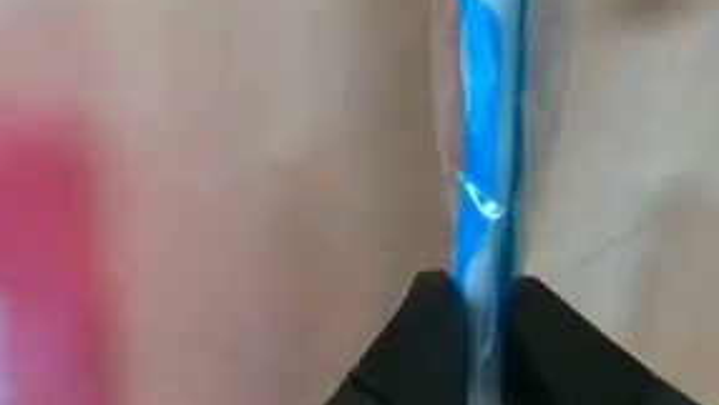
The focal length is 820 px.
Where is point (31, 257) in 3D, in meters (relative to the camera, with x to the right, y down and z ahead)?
(-0.105, 0.018, 0.267)

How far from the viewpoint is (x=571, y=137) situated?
8.26 inches

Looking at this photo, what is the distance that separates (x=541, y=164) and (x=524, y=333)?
13.5 centimetres

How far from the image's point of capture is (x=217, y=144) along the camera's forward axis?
235 mm

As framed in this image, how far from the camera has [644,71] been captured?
19.9 centimetres

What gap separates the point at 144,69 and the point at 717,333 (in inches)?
6.95

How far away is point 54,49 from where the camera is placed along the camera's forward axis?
23.4cm

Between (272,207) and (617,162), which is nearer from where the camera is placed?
(617,162)

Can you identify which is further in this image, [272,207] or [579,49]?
[272,207]

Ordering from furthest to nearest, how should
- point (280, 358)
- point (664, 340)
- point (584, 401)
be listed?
point (280, 358) > point (664, 340) > point (584, 401)

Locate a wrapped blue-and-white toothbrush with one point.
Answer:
(491,56)

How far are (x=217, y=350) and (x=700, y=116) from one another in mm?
162

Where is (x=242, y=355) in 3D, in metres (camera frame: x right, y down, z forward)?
(-0.037, 0.049, 0.264)

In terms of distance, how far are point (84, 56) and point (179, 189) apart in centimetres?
4.6

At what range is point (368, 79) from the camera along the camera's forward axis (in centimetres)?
21.6

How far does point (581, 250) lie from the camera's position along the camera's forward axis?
0.728 feet

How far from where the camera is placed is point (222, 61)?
0.224 meters

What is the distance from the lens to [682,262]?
217 mm
